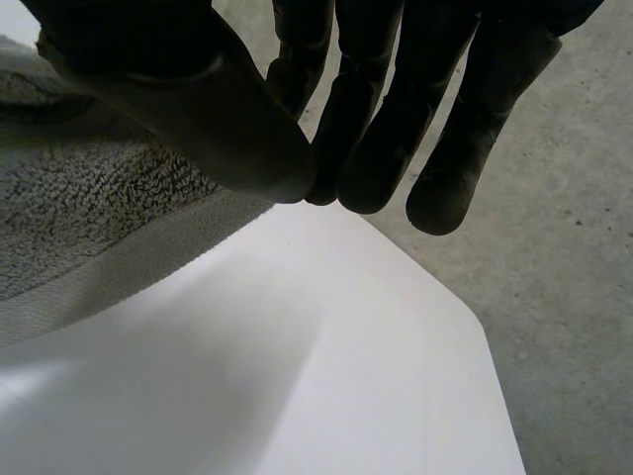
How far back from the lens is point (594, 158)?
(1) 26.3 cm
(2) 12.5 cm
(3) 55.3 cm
(3) 55.3 cm
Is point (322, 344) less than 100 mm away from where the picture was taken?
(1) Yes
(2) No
(2) No
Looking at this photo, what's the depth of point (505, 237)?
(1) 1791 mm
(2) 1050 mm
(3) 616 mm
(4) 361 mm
(3) 616 mm
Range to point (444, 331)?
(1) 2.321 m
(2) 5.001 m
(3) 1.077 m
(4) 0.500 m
(4) 0.500 m
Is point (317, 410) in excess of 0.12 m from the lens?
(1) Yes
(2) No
(1) Yes
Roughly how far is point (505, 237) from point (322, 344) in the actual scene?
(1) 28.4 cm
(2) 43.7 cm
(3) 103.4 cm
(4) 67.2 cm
(2) 43.7 cm
